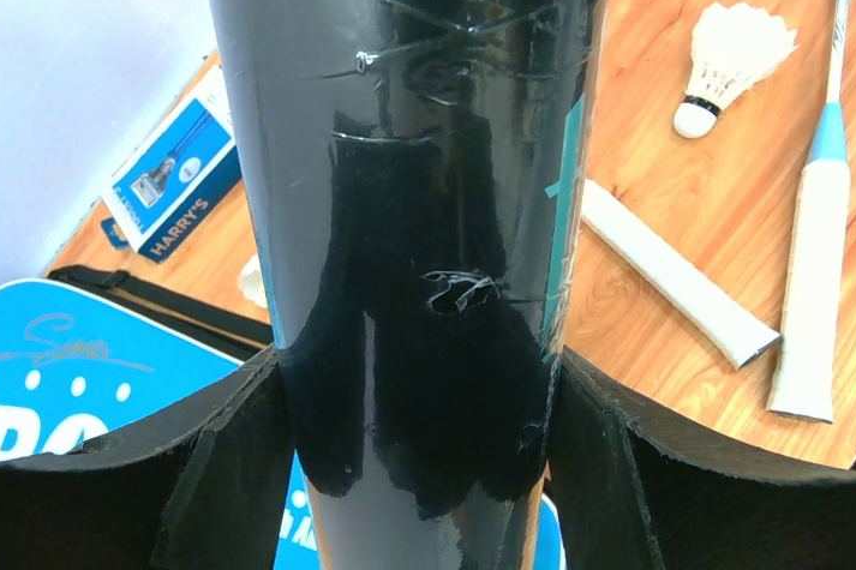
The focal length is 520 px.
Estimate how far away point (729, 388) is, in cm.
32.1
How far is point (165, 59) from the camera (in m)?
0.602
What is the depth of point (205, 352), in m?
0.457
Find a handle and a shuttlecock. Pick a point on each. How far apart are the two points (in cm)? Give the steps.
Handle: at (802, 378), depth ≈ 29.0 cm
Shuttlecock: at (742, 39), depth ≈ 33.4 cm
Gap across the image ≈ 21.4 cm
Depth gap = 33.4 − 29.0 = 4.4 cm
Total distance = √(gap across the image² + depth gap²) = √(21.4² + 4.4²) = 21.8 cm
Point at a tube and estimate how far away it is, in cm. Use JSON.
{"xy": [413, 99], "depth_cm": 7.1}
